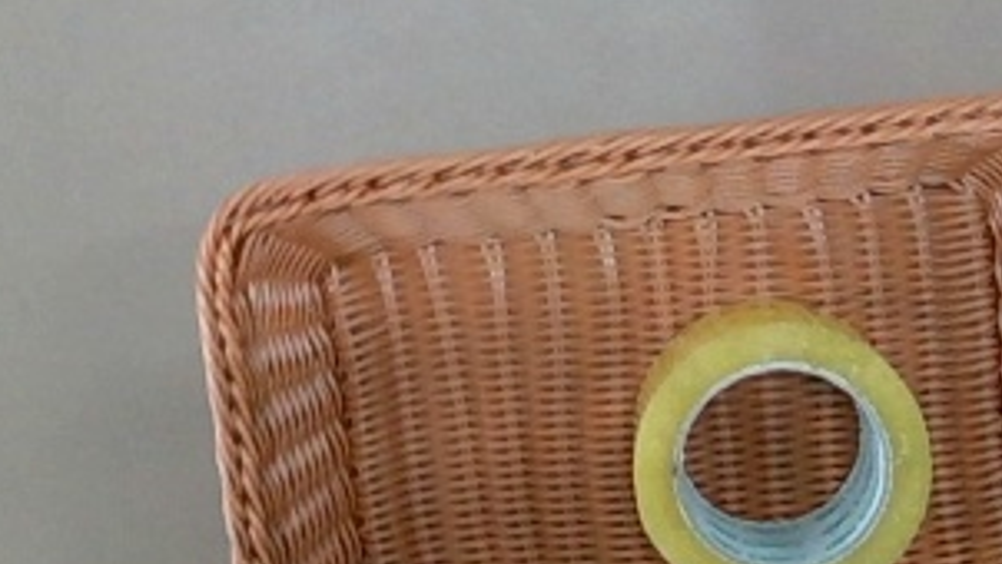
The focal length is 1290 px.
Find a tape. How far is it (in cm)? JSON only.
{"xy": [807, 562], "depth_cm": 48.5}
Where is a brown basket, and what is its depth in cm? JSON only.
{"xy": [439, 330], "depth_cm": 53.1}
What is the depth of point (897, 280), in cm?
52.6
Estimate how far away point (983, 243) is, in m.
0.525
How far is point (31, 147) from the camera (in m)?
0.531
